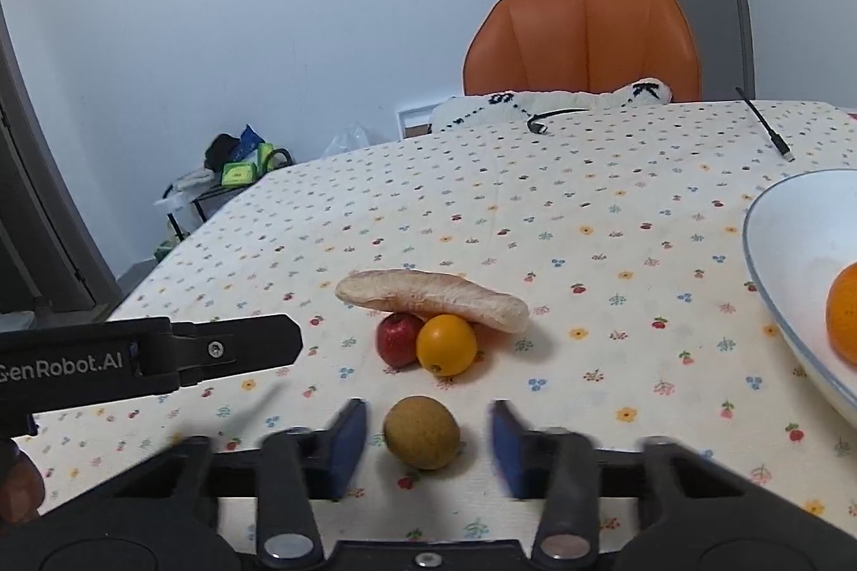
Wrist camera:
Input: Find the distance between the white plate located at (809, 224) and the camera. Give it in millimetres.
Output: That's 177 millimetres.
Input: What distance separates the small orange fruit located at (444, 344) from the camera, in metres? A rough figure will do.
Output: Approximately 0.19 metres.
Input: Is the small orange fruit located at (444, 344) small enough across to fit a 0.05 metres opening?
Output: Yes
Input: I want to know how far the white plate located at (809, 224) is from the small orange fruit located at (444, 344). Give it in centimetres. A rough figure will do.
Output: Somewhere around 19 centimetres.
